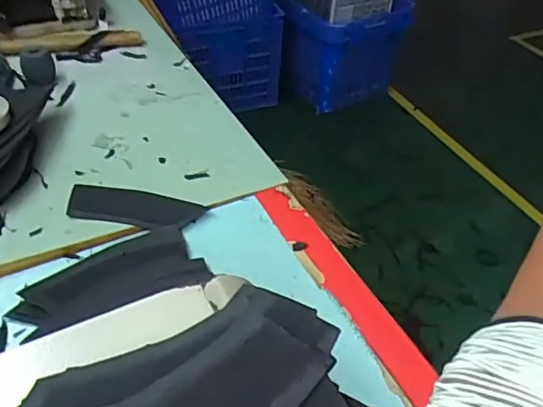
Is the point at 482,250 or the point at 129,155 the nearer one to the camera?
the point at 129,155

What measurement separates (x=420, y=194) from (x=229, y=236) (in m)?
1.45

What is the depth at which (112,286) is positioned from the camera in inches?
19.92

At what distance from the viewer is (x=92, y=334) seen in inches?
12.35

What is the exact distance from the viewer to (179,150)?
673mm

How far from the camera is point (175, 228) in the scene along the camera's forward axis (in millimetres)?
564

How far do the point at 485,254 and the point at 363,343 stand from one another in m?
1.22

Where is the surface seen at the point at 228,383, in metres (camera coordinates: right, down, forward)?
(-0.022, 0.091, 0.258)

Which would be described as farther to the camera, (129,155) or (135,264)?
(129,155)

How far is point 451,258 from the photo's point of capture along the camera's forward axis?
5.140ft

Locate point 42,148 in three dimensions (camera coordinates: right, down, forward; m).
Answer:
(-0.296, -0.072, 0.659)

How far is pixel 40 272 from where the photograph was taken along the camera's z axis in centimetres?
52.7

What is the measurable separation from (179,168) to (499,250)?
1.22 metres

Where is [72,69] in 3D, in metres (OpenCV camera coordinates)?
(-0.319, -0.215, 0.819)

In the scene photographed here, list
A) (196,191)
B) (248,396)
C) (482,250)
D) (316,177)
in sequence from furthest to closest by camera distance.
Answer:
(316,177)
(482,250)
(196,191)
(248,396)

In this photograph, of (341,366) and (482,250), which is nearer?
(341,366)

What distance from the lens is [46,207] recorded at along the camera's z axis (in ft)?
1.93

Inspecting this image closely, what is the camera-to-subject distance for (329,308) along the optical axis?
0.50 meters

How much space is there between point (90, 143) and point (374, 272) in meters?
1.05

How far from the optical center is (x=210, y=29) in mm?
1815

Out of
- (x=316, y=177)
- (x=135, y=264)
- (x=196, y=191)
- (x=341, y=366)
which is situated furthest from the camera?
(x=316, y=177)

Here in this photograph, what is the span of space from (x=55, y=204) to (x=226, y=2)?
1365 millimetres

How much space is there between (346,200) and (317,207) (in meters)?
0.37
